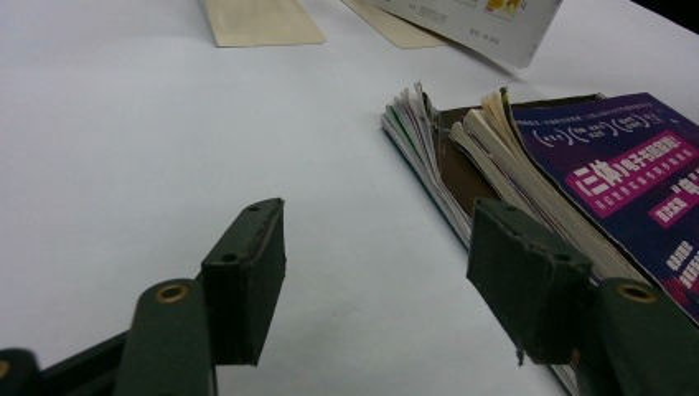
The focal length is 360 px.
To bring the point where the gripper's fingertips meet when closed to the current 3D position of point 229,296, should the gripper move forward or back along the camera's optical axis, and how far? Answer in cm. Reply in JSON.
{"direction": "back", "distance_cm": 4.4}

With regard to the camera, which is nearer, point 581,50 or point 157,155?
point 157,155

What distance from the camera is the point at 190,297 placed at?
6.5 centimetres

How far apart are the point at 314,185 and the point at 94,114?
118 mm

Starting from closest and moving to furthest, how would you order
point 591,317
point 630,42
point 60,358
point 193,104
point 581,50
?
point 591,317 → point 60,358 → point 193,104 → point 581,50 → point 630,42

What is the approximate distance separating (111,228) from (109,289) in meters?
0.027

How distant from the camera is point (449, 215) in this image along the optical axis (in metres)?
0.171

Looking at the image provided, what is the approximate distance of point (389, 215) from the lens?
0.172m

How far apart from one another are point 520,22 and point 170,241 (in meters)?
0.284

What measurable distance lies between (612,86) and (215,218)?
35.8cm

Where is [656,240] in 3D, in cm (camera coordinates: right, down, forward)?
(13.4, 1.8, 15.4)

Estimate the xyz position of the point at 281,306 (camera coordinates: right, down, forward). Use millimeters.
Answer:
(-25, 40, 133)

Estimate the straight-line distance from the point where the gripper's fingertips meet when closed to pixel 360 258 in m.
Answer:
0.043

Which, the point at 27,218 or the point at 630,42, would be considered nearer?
the point at 27,218

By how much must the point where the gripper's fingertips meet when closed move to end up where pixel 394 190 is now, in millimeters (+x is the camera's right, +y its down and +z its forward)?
(14, -11, 71)

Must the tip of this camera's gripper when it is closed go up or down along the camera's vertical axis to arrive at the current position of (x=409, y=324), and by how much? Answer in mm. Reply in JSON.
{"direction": "down", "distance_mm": 41}

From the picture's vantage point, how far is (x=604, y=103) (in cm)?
23.7

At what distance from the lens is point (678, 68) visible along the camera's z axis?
38.7 centimetres

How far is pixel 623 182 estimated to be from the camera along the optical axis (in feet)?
0.589

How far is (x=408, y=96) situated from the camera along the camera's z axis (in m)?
0.193

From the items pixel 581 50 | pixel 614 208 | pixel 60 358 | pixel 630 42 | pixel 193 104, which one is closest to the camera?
pixel 60 358

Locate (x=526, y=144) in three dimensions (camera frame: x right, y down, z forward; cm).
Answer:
(9.0, -2.7, 18.1)

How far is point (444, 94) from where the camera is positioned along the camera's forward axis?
258mm

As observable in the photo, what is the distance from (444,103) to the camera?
0.824 ft

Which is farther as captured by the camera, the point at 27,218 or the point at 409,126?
the point at 409,126

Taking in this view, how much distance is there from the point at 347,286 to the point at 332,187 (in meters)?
0.054

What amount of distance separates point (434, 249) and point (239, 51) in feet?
0.628
